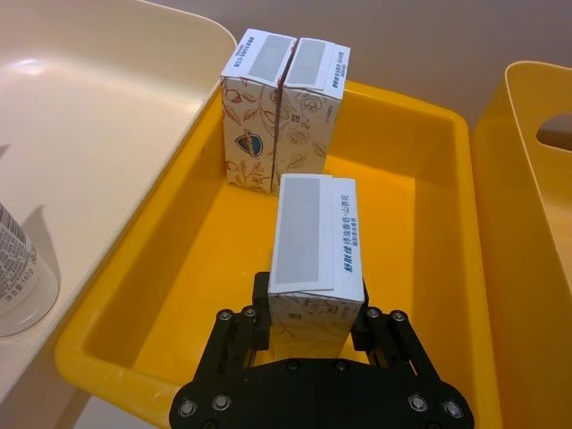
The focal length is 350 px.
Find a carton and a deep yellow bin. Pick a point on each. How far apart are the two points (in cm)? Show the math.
Carton: at (316, 286), depth ~ 13.7 cm
Deep yellow bin: at (185, 261), depth ~ 23.7 cm
Difference across the image ~ 8.0 cm
Depth difference = 23.7 - 13.7 = 10.0 cm
Total distance = sqrt(difference across the image**2 + depth difference**2) = sqrt(8.0**2 + 10.0**2) = 12.8 cm
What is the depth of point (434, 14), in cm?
24.3
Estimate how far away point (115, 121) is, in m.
0.312
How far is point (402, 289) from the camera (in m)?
0.249
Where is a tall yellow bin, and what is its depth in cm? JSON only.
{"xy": [523, 174], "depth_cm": 17.2}
